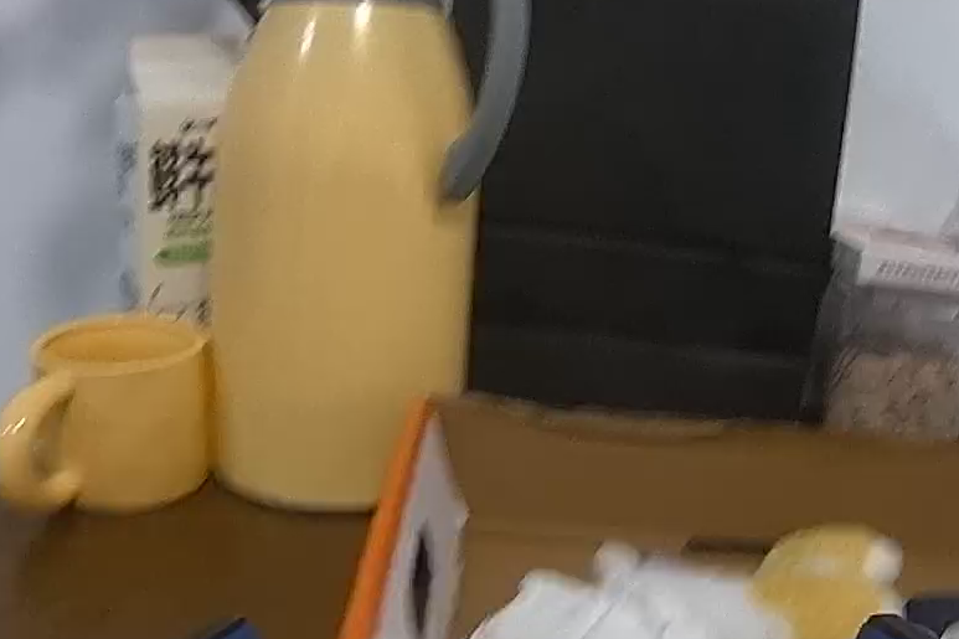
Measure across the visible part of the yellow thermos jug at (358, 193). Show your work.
Physical span: about 13.0 cm
Endpoints: (216, 167), (476, 216)
Apparent span = sqrt((476 - 216)^2 + (216 - 167)^2) = 265 px
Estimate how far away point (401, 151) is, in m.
0.41
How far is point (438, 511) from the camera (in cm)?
39.3
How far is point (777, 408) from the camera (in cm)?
59.5
